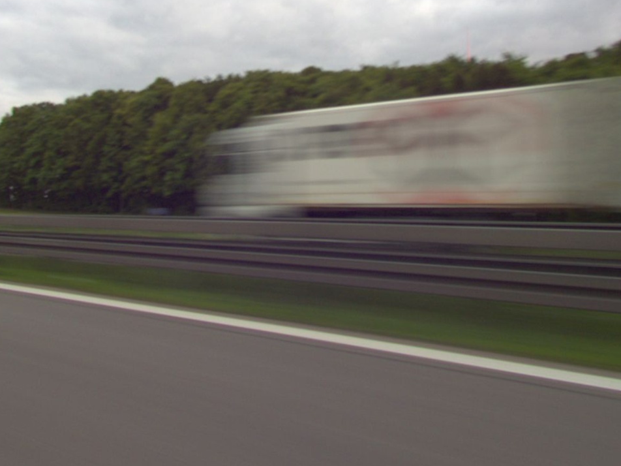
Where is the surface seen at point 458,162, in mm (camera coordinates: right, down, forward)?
(3445, -1641, 15779)

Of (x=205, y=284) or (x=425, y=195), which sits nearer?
(x=205, y=284)

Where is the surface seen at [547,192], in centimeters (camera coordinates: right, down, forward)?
(507, -86, 1474)

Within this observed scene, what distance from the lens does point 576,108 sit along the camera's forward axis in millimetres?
14327

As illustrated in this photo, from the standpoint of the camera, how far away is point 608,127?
1403cm

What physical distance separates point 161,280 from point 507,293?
569cm

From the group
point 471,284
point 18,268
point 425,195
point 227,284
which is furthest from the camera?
point 425,195

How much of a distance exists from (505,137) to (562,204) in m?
1.88

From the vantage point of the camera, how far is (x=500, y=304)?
732 cm

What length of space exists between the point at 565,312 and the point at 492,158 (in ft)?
28.9

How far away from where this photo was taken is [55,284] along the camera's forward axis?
413 inches

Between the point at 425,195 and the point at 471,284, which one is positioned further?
the point at 425,195

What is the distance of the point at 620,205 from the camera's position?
14.1 meters

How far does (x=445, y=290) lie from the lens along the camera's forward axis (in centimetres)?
707

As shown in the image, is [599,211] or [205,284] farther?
[599,211]

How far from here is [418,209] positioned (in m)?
17.2

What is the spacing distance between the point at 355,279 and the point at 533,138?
8.73 m

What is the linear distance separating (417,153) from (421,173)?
1.61ft

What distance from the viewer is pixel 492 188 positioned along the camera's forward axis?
50.5ft

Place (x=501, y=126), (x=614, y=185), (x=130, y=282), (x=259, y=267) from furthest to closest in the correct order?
(x=501, y=126), (x=614, y=185), (x=130, y=282), (x=259, y=267)

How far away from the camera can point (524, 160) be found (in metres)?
14.9

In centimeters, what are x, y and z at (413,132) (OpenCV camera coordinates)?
(251, -242, 1641)

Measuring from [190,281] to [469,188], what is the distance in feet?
25.7
